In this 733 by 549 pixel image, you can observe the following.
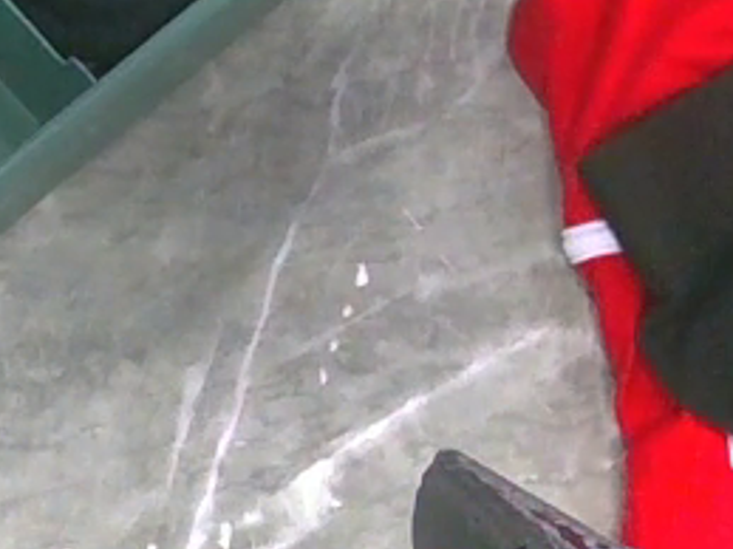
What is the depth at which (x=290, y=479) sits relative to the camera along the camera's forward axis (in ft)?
1.109

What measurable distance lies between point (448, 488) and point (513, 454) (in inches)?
8.74

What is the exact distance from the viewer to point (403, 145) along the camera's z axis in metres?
0.365

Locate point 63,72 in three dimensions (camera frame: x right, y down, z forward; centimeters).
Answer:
(-7.0, -4.7, 27.6)

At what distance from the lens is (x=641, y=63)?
14.15 inches

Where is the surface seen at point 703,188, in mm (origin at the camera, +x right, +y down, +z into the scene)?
(86, -22, 350)

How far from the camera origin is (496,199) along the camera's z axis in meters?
0.368

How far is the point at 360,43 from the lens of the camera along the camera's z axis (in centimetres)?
36.8

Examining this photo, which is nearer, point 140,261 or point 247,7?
point 247,7

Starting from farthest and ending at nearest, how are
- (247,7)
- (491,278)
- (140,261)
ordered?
(491,278), (140,261), (247,7)

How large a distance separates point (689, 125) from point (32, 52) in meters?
0.178

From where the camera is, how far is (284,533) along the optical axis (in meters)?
0.335

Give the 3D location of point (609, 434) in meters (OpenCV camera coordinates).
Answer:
(0.066, 0.045, 0.363)

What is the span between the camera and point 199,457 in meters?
0.333

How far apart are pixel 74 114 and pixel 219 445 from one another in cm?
11.4

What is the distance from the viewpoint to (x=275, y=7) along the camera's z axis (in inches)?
14.22

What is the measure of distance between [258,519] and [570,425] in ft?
0.303

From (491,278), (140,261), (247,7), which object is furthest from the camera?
(491,278)

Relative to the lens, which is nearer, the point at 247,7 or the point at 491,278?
the point at 247,7

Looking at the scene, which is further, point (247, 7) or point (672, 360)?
point (672, 360)

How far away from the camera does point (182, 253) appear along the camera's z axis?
343 millimetres

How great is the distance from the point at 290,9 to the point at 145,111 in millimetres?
58

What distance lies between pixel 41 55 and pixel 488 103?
5.67 inches
